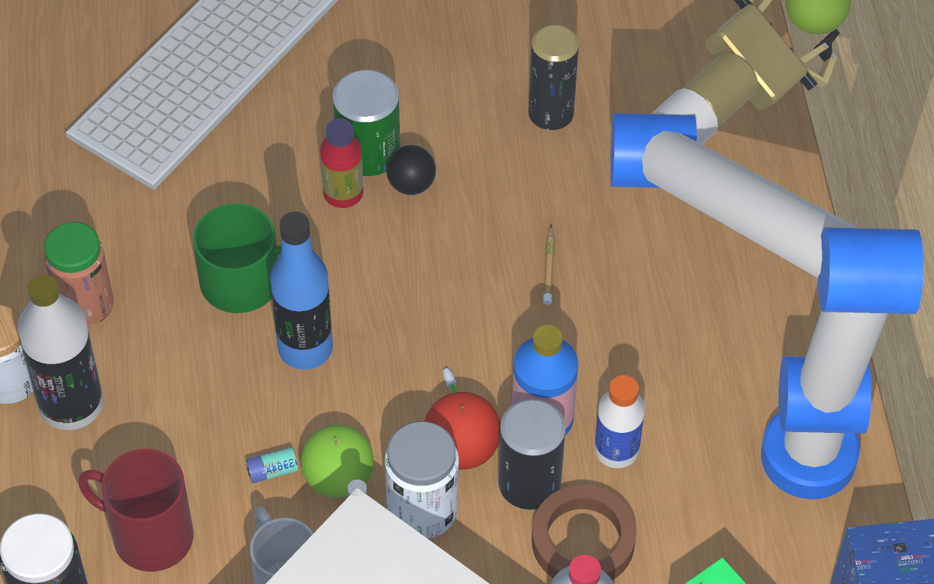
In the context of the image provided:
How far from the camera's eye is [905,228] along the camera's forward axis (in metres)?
3.49

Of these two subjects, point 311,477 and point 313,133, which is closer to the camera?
point 311,477

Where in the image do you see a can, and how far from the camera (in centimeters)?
(553, 77), 272.7 centimeters

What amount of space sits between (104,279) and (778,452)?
744 millimetres

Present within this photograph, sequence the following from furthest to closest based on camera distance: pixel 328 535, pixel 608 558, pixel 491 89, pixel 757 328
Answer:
pixel 491 89
pixel 757 328
pixel 608 558
pixel 328 535

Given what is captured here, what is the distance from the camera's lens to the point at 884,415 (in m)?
2.60

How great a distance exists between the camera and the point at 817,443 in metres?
2.48

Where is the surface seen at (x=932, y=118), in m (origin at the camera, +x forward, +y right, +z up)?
(3.598, 0.691, 0.258)

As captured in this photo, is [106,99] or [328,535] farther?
[106,99]

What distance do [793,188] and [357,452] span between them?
0.62 meters

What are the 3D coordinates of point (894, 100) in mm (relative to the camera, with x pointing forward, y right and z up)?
(3617, 639, 286)

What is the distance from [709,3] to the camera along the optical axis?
2.92 metres

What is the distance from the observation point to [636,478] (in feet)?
8.38

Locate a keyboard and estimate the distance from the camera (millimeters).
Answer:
[191,82], 2826 millimeters

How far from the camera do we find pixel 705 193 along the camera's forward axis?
2365mm

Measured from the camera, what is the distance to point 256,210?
2.64 metres

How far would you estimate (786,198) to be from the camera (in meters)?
2.28

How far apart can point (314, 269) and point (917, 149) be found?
1356 millimetres

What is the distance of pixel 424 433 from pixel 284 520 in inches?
6.48
